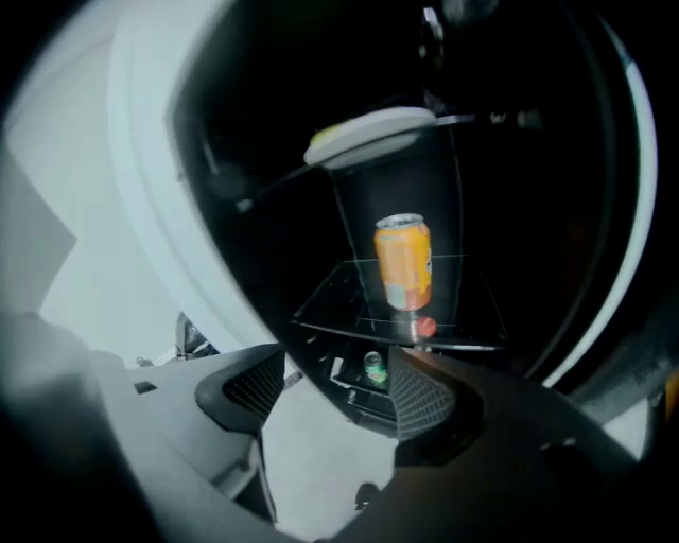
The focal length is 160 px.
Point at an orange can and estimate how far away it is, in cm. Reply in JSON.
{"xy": [403, 263], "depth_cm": 17.8}
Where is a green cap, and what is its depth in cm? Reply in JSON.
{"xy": [375, 367], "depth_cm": 44.4}
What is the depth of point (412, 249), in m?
0.170
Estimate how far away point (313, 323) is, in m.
0.250
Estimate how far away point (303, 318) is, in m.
0.289
